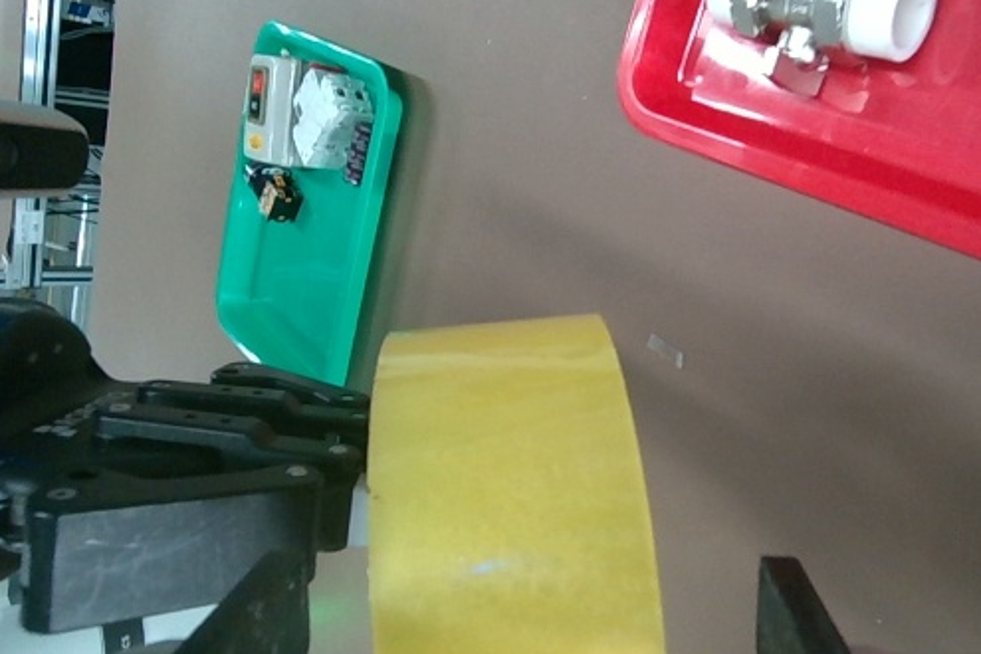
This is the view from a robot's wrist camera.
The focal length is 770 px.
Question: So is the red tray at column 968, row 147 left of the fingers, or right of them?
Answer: right

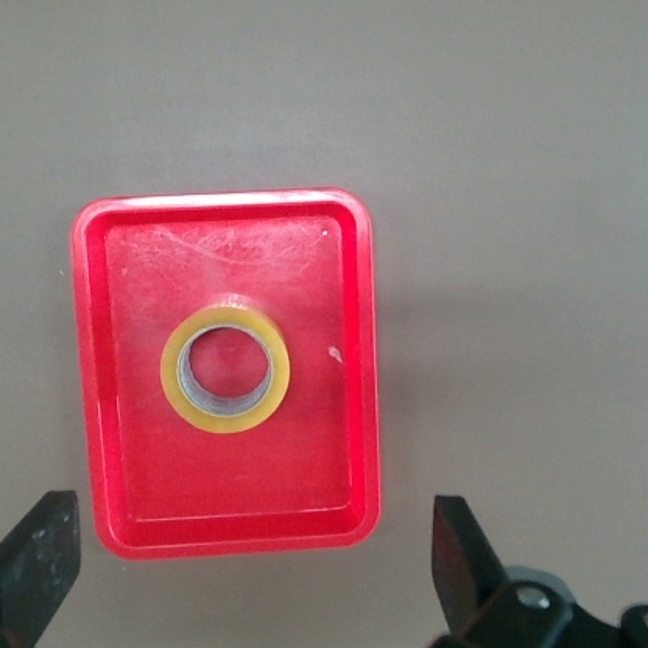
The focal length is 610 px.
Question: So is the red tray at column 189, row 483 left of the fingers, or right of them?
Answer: left

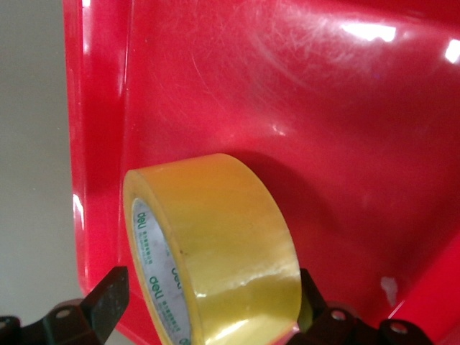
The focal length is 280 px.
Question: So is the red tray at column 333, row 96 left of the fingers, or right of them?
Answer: right

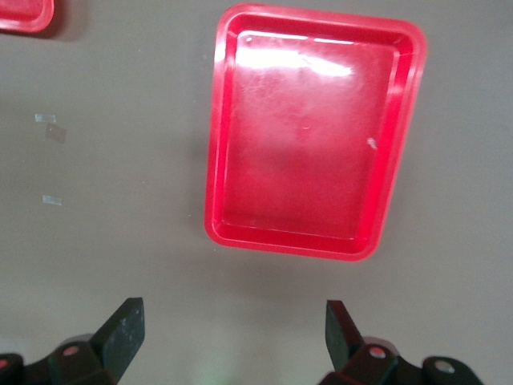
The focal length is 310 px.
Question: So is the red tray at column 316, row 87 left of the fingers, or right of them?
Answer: right

